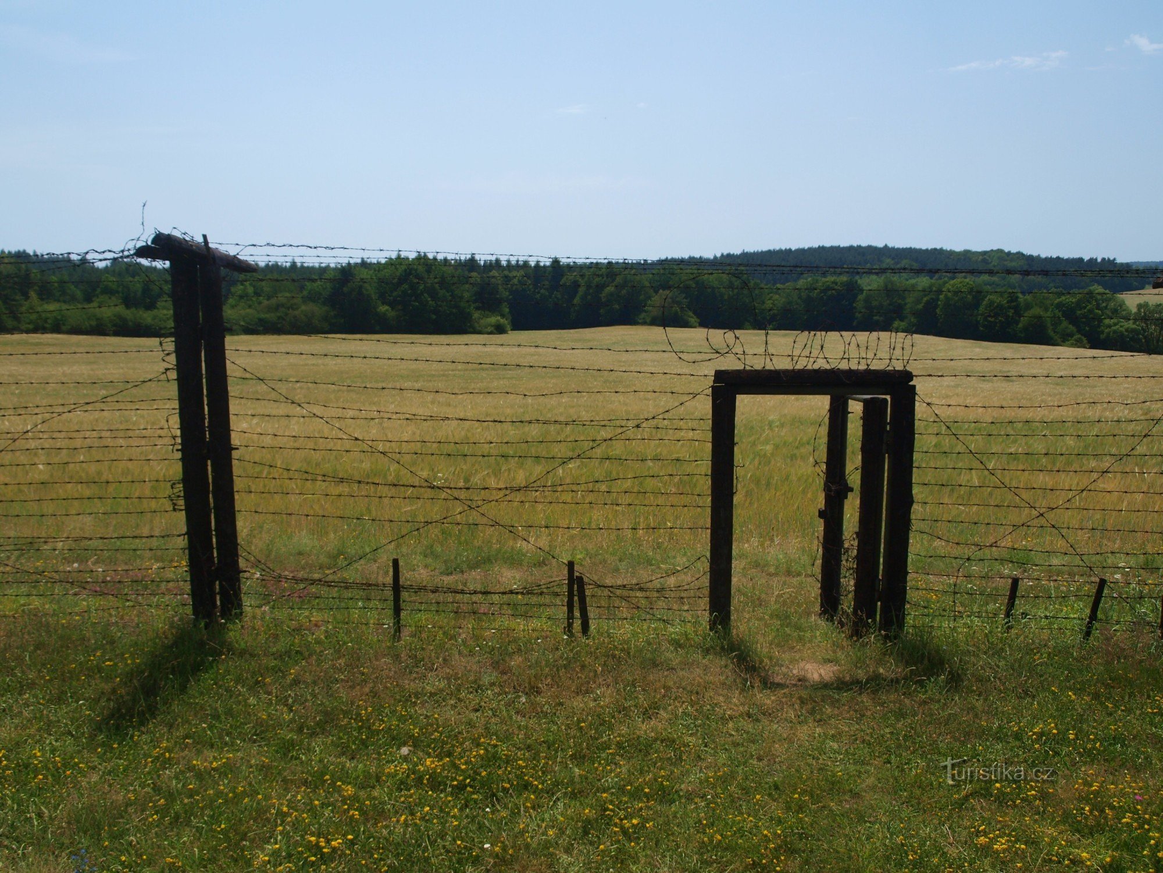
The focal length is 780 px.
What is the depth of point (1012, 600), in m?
5.68
